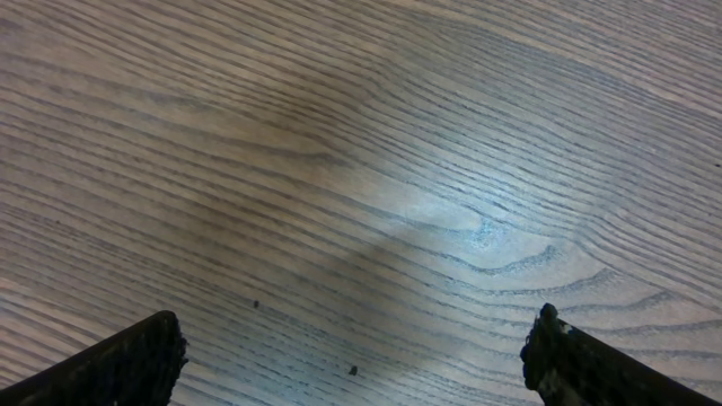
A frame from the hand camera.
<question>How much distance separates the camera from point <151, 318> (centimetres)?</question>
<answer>8.6 centimetres.</answer>
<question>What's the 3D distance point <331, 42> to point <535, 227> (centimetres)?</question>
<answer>Roughly 13.8 centimetres in a straight line.</answer>
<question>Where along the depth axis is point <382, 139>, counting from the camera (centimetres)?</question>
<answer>Its depth is about 18.2 centimetres.</answer>
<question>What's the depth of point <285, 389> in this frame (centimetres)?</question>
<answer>Depth: 18.2 centimetres.</answer>
